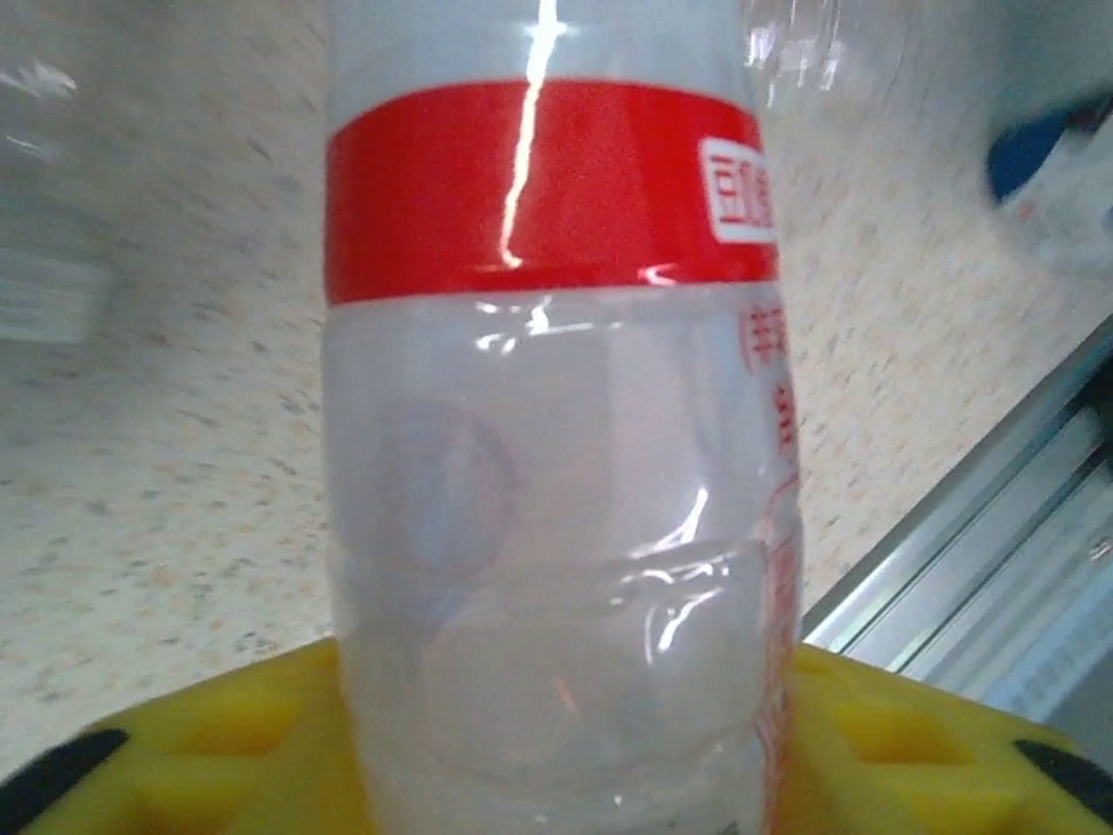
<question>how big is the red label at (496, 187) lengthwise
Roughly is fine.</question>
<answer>It's about 41 millimeters long.</answer>
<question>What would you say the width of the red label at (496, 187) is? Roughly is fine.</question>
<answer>It's about 16 millimeters across.</answer>
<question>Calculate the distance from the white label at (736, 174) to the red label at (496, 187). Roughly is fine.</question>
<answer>My estimate is 22 millimeters.</answer>
